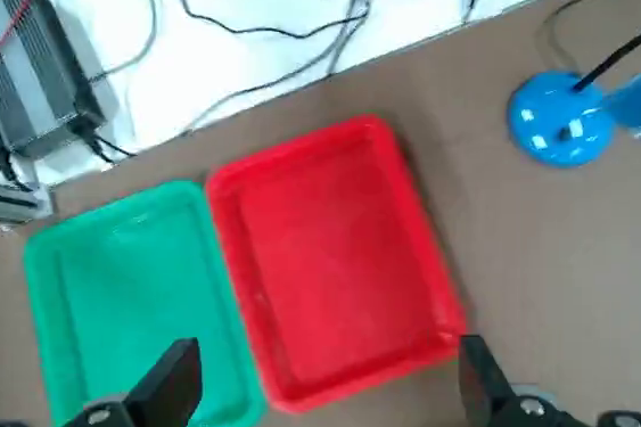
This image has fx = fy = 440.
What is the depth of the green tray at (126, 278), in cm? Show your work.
Physical size ≈ 25.9 cm
Opposite edges: (41, 357), (233, 300)
Size in pixels = √((233 − 41)² + (357 − 300)²) = 200 px
Distance = focal length × physical size / size in pixels = 440 × 25.9 / 200 = 57.0 cm
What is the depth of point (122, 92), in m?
0.667
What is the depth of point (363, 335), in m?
0.577
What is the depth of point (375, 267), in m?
0.593
